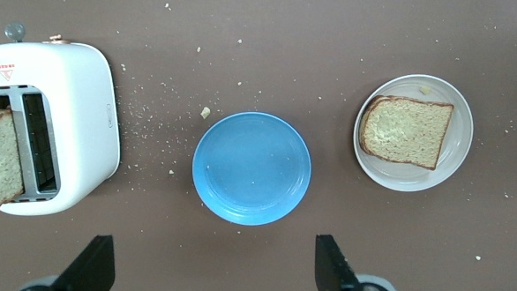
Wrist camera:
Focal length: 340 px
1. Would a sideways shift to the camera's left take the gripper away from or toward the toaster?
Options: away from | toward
toward
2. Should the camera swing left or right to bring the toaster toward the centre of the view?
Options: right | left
left
